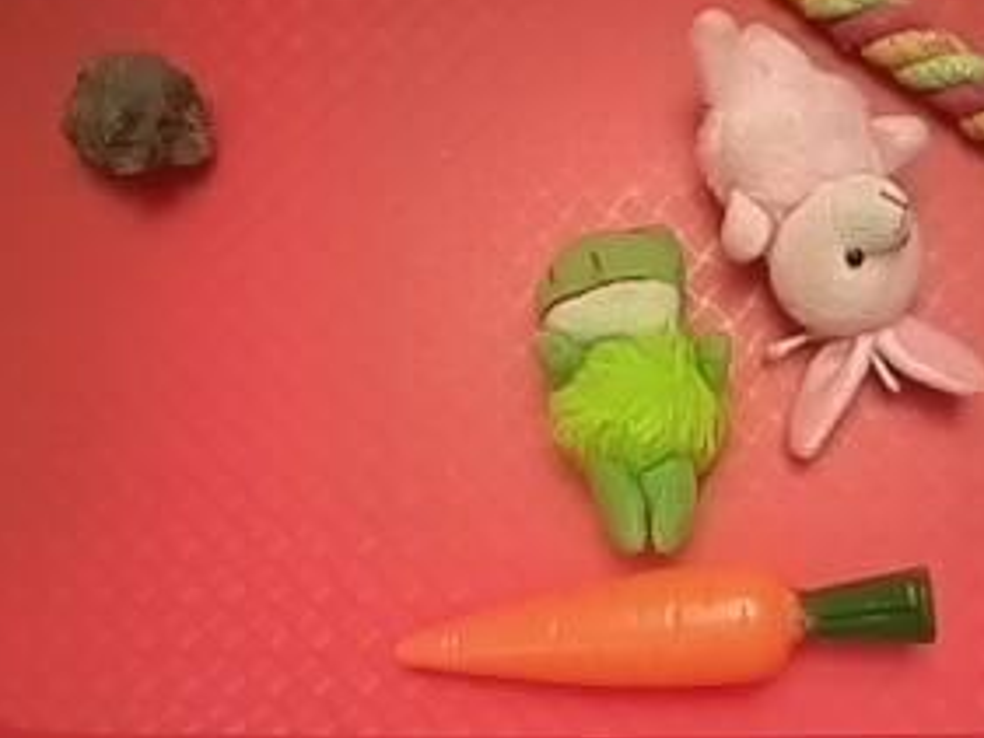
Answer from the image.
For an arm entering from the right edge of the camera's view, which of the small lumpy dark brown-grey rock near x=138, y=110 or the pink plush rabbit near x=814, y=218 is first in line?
the pink plush rabbit
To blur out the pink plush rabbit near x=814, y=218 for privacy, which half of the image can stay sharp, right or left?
left
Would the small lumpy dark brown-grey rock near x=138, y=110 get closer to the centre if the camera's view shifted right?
no
